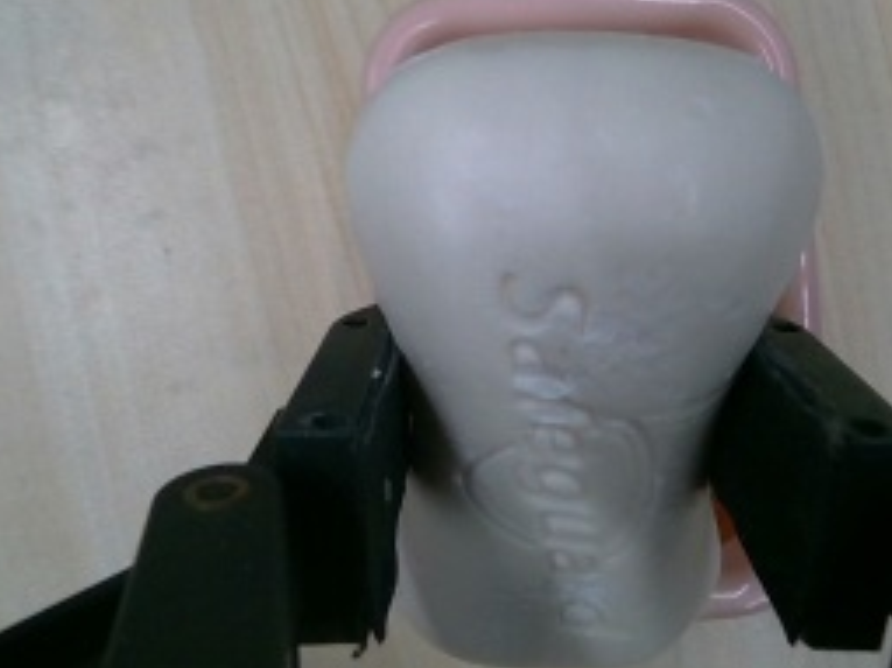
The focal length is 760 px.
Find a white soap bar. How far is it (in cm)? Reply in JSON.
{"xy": [585, 166], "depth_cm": 7.1}
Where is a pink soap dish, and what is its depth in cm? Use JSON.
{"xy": [690, 12], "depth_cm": 14.6}
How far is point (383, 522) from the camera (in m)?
0.077
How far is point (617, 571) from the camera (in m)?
0.087
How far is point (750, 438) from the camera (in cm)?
8.5
